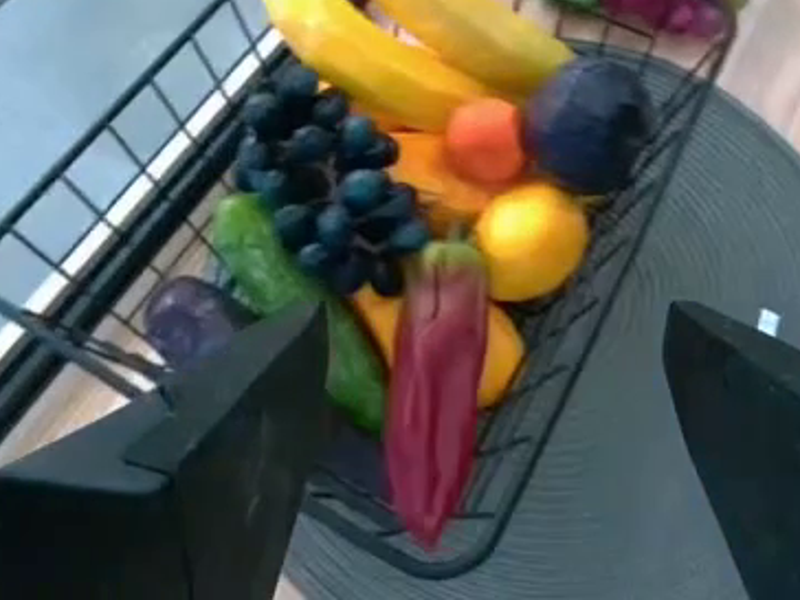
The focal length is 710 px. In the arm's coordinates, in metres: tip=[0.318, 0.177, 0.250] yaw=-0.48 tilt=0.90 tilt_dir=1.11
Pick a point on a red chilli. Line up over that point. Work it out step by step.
Red chilli: at (440, 385)
Where the gripper would land: (485, 524)
Offset right in the image ≈ -0.017 m
Offset up in the image ≈ 0.051 m
Image right, in the arm's axes = (cos(yaw), sin(yaw)) = (cos(-0.48), sin(-0.48)) = (0.887, -0.462)
Image up, in the arm's axes = (-sin(yaw), cos(yaw)) = (0.462, 0.887)
Move = offset right * image right + offset up * image up = -0.017 * (0.887, -0.462) + 0.051 * (0.462, 0.887) = (0.008, 0.053) m
Goal = tip + move = (0.318, 0.177) + (0.008, 0.053) = (0.326, 0.230) m
Distance to move = sqrt(0.008^2 + 0.053^2) = 0.054 m
Lined up before moving (within 0.02 m)? 0.054 >= 0.02, so no
